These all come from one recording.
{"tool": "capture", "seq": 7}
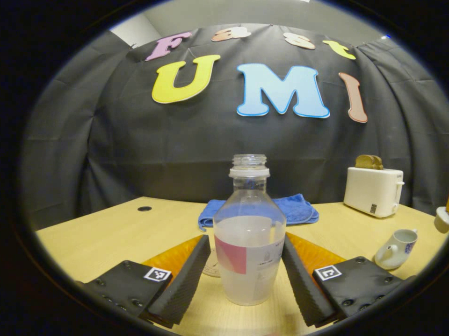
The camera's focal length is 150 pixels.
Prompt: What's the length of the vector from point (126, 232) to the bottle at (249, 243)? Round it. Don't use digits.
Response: Forty centimetres

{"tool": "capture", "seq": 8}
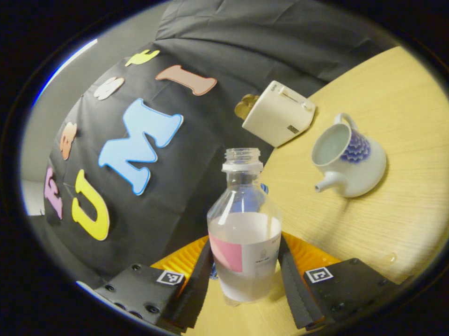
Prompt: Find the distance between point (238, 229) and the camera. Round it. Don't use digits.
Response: Nine centimetres

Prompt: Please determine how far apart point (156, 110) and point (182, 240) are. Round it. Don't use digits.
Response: Sixty-two centimetres

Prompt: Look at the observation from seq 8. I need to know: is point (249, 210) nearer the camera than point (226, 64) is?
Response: Yes

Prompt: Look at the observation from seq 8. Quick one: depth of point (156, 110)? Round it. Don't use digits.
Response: Fifty-six centimetres

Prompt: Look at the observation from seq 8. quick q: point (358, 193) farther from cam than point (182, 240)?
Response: No

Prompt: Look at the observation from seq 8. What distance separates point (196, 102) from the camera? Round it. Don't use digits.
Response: Fifty-eight centimetres

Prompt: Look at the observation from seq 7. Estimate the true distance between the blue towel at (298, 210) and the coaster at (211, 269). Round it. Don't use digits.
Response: Thirty-two centimetres

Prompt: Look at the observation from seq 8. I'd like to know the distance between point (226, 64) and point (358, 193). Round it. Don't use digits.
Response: Eighty-four centimetres

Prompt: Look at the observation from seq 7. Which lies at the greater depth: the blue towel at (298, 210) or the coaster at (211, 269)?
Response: The blue towel

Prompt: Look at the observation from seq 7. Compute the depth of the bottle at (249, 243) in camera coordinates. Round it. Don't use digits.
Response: Ten centimetres

